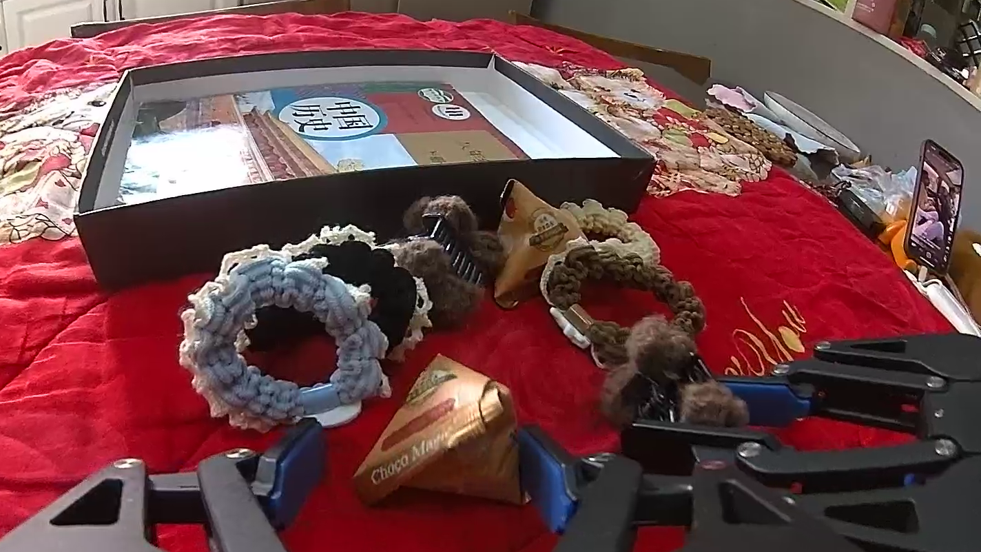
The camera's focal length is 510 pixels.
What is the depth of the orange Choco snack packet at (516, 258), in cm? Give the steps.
True size ≈ 4.9 cm
Edges: (494, 296), (549, 205)
Size in the image = sqrt((549 - 494)^2 + (296 - 205)^2) = 106 px
Distance from the camera = focal length * true size / size in the image = 510 * 4.9 / 106 = 23.6 cm
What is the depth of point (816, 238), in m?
0.356
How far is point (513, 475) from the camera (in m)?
0.138
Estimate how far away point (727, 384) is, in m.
0.162
